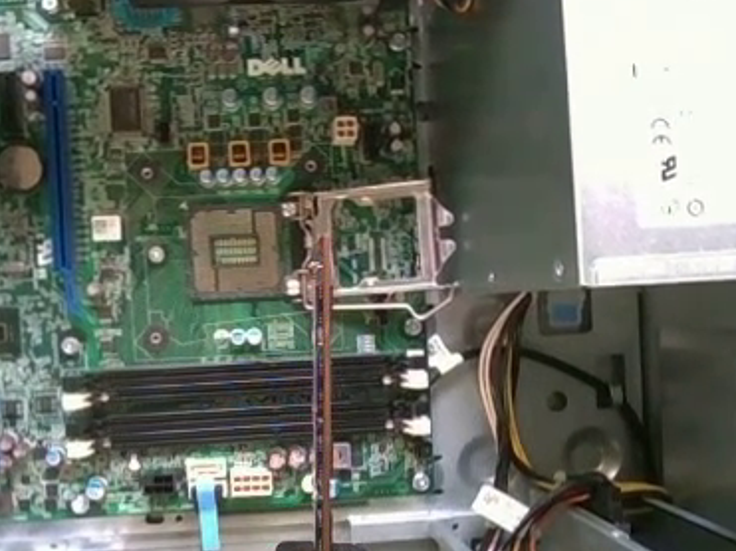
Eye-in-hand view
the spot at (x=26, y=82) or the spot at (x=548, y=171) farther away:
The spot at (x=26, y=82)
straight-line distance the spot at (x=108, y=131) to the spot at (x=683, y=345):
10.7 inches
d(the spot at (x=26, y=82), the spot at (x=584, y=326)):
11.1 inches
